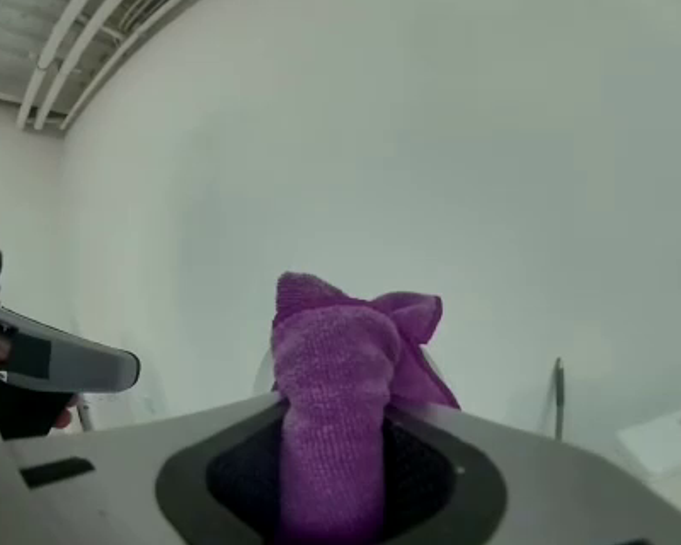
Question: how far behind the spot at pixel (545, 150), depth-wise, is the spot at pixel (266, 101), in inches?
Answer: 9.7 inches

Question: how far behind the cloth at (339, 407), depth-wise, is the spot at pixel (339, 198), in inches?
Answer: 24.8 inches

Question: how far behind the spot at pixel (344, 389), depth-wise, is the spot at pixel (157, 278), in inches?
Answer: 38.0 inches

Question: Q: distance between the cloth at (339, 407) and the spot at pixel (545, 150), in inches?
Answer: 29.6 inches

